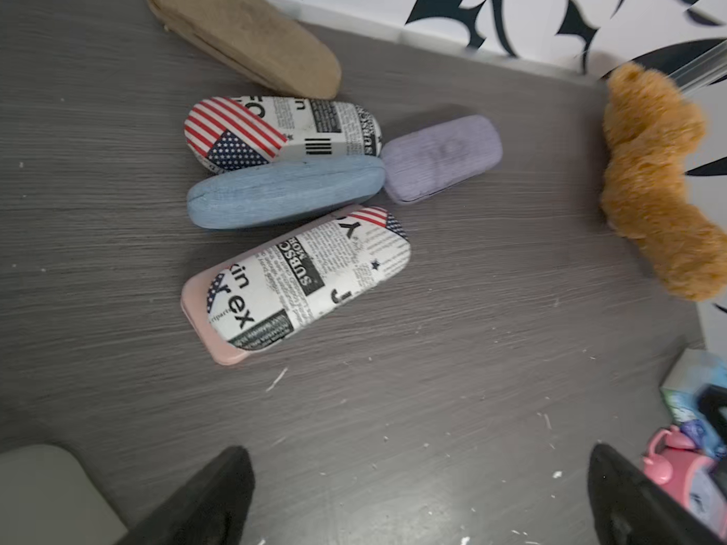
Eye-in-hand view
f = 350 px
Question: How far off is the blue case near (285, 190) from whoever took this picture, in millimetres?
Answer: 264 mm

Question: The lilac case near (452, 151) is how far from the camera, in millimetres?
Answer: 370 mm

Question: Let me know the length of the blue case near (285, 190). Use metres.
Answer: 0.154 m

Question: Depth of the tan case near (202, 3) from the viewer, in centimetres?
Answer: 28.0 cm

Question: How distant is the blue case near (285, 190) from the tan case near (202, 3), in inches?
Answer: 6.4 in

